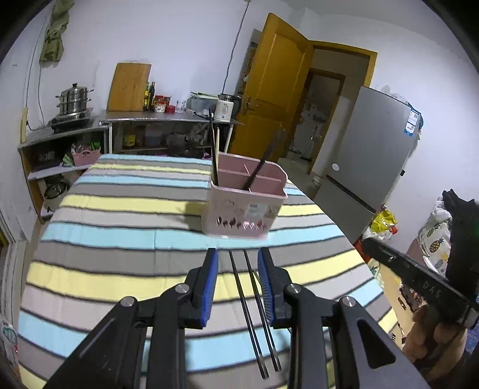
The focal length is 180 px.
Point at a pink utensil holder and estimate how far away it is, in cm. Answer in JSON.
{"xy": [244, 206], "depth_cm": 33.5}
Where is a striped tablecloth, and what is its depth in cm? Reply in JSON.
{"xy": [119, 233], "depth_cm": 29.3}
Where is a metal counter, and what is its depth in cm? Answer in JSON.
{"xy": [167, 118], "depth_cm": 114.2}
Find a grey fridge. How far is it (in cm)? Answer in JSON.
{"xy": [365, 155], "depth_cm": 99.3}
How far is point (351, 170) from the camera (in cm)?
109.4
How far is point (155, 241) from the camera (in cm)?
30.8
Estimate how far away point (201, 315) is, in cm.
6.8
